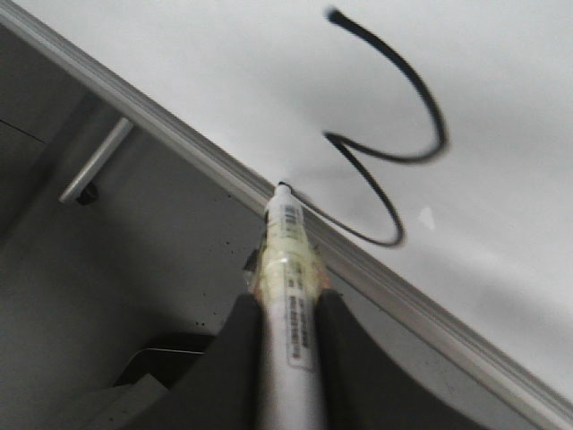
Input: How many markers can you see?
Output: There is one marker.
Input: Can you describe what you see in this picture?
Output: A white marker is held with its tip against a white board with a metal edge, at the end of a dark curved line that looks like a number three.
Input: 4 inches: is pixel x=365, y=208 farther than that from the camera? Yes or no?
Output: yes
